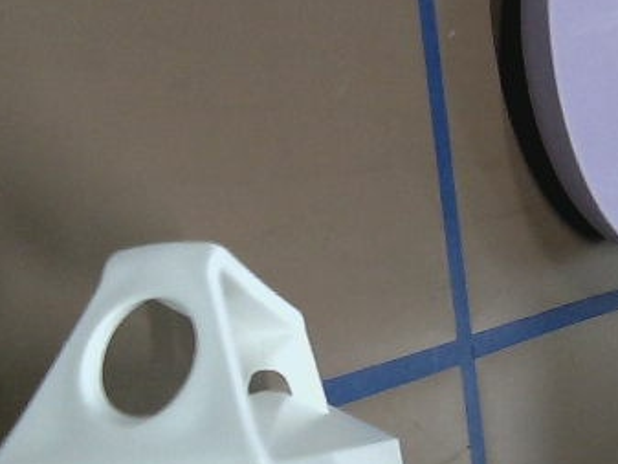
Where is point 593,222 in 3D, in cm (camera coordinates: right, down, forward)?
(12.6, -0.4, 37.5)

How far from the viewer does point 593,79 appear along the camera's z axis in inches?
16.13

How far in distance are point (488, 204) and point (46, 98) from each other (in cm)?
19.2

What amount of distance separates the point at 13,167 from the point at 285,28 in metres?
0.10

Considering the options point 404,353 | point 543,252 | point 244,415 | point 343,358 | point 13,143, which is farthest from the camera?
point 543,252

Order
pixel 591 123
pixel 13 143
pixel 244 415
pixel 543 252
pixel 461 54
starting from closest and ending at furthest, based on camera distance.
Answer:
1. pixel 244 415
2. pixel 13 143
3. pixel 461 54
4. pixel 543 252
5. pixel 591 123

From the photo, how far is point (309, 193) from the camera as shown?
0.28m

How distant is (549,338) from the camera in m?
0.37

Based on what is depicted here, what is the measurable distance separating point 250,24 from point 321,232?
0.07 m

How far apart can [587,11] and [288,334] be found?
0.24 meters

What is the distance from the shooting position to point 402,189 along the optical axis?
310 millimetres

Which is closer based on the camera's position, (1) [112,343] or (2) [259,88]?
(1) [112,343]

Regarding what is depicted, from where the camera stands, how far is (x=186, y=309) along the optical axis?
0.554 feet

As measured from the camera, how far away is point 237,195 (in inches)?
10.10

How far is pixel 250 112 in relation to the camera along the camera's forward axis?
10.35 inches

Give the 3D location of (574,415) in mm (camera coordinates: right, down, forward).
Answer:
(123, 85, 383)

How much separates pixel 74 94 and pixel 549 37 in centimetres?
20.0

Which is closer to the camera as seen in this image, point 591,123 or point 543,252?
point 543,252

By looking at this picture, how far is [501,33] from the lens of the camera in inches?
14.29

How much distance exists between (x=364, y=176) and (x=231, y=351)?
0.15 m

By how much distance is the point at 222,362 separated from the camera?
5.87 inches

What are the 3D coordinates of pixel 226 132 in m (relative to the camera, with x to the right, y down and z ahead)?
(-0.024, -0.029, 0.256)

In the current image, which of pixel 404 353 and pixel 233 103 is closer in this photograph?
pixel 233 103
